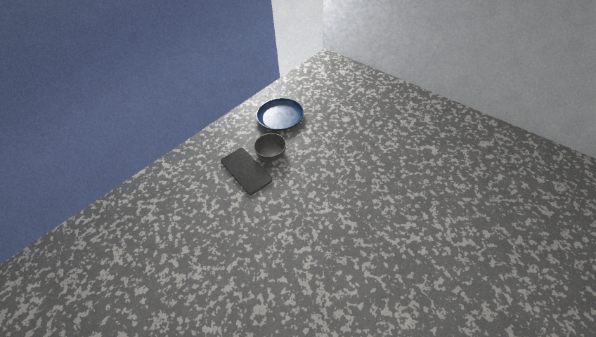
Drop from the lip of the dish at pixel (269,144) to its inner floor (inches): 1.3
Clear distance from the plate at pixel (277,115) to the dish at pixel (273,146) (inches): 1.3
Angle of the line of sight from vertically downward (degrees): 39
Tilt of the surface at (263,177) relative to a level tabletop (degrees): 0
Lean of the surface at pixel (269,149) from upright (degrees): 90
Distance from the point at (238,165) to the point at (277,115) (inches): 8.6
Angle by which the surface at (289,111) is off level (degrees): 0
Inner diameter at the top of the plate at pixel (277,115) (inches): 5.3
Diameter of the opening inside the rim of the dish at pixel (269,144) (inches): 3.2
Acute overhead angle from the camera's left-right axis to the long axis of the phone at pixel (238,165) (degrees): 51
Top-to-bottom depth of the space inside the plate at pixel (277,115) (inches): 0.6
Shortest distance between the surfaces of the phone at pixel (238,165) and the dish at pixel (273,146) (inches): 0.5
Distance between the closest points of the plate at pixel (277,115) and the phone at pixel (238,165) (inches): 3.6
